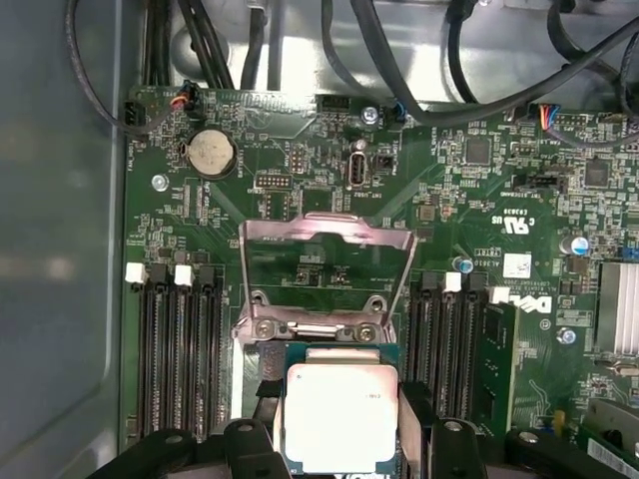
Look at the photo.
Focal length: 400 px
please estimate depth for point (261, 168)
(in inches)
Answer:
approximately 7.3 in
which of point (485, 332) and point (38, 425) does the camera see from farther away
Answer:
point (485, 332)
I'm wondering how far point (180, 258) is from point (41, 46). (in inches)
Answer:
approximately 3.7 in
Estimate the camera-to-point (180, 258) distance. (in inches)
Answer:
approximately 7.2 in
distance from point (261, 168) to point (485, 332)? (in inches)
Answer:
approximately 5.1 in
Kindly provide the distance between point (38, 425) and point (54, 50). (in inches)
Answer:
approximately 5.0 in
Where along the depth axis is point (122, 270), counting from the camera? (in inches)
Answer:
approximately 7.3 in
